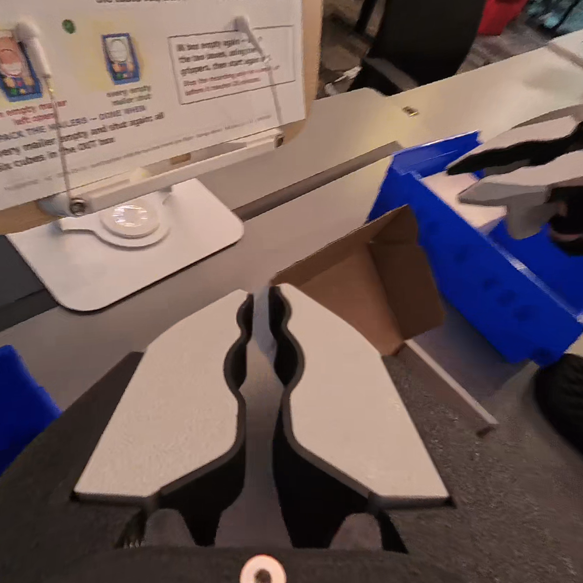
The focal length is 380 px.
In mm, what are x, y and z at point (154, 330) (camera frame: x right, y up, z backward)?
(-133, -38, -354)

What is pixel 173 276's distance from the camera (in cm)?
39.9

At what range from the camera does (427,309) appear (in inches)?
13.38

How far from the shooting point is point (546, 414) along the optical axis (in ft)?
1.41

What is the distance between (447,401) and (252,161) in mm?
414

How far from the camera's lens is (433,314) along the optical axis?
33.8 centimetres

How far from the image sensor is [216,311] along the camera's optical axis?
0.362 feet

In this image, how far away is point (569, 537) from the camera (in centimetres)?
35.0

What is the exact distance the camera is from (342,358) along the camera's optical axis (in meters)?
0.09

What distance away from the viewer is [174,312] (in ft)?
1.22

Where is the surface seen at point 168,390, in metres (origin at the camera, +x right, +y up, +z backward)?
(-0.028, -0.022, -0.081)

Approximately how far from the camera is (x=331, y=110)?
2.410 feet

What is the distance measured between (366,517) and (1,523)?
2.25 inches

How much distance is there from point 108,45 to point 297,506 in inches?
13.59

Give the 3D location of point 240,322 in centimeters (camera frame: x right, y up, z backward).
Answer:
(-1.5, -0.9, -10.6)
